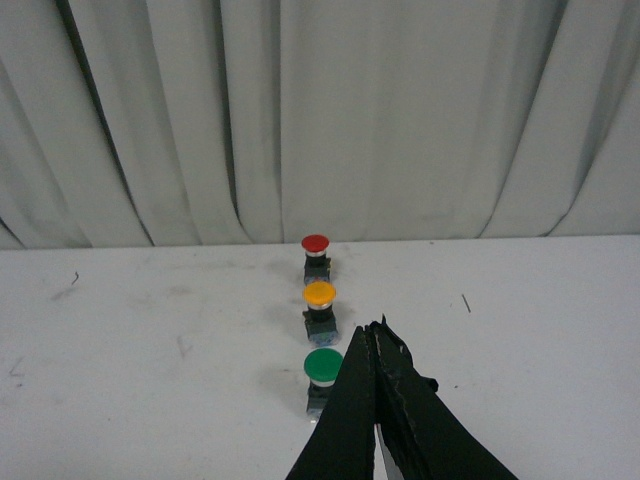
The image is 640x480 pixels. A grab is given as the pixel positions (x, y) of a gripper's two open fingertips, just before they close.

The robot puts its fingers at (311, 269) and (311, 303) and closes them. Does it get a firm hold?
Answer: No

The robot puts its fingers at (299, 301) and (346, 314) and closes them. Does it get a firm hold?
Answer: Yes

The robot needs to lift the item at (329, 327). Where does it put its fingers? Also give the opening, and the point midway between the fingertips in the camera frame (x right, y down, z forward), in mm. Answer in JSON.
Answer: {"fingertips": [[296, 314], [343, 307]], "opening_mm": 57, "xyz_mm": [0, 78, 473]}

